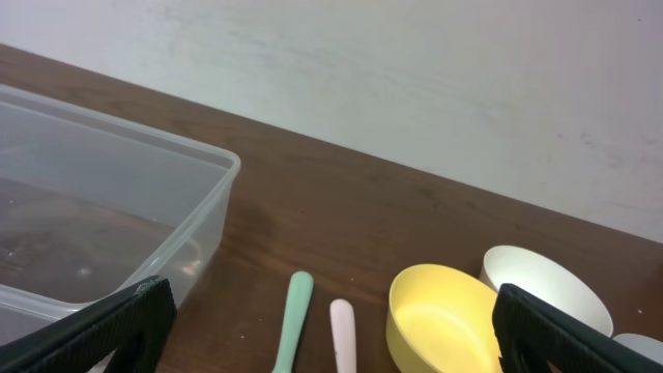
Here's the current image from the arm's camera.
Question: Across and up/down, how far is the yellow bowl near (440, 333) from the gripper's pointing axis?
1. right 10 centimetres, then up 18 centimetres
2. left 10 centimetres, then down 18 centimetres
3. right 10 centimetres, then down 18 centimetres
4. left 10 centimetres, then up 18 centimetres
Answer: 3

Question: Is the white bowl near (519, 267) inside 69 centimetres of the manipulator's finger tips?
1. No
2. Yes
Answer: 2

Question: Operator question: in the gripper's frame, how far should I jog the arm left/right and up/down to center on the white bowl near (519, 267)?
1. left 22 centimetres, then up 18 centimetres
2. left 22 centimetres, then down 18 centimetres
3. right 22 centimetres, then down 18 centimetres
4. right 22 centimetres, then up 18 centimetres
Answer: 3

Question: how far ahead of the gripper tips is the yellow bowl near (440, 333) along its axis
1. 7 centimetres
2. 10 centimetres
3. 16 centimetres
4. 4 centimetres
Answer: 3

